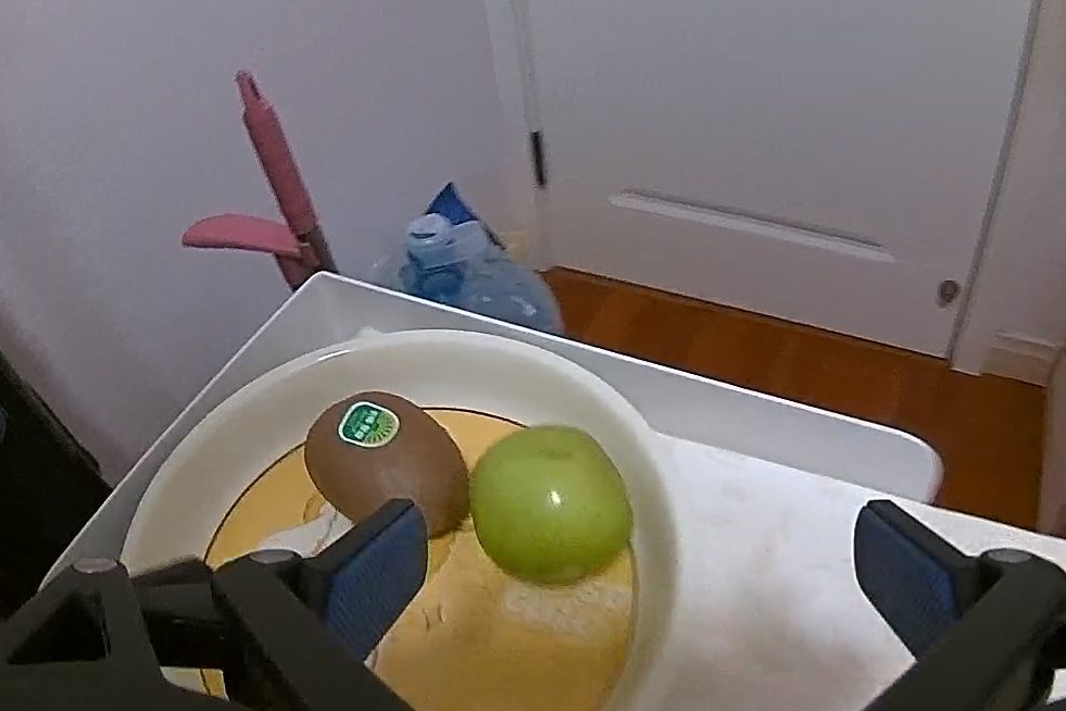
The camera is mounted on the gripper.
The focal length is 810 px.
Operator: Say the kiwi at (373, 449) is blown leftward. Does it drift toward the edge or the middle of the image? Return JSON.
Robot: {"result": "the edge"}
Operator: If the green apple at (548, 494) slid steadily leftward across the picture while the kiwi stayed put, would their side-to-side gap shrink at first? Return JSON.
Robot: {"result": "yes"}
